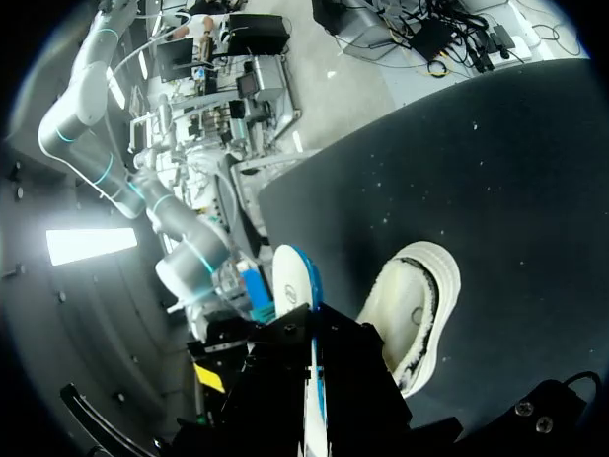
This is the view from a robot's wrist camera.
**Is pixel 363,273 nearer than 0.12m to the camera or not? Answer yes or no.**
no

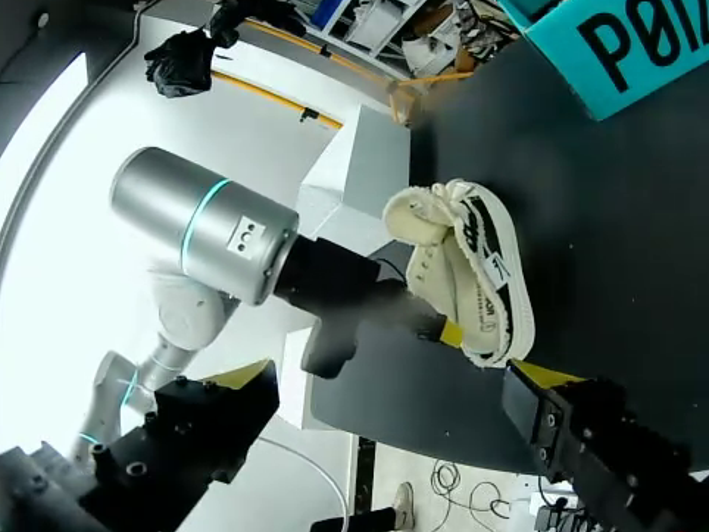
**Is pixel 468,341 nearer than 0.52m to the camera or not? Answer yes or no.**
yes

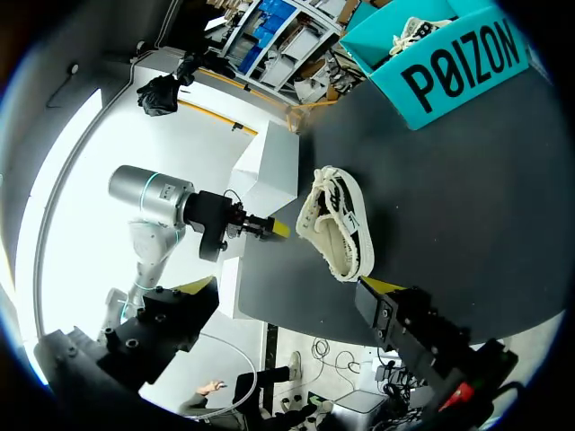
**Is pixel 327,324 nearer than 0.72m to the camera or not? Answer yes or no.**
yes

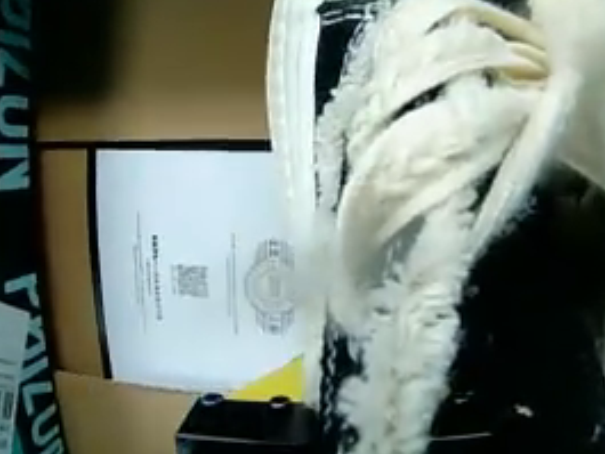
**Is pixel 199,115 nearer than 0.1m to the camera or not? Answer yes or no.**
no

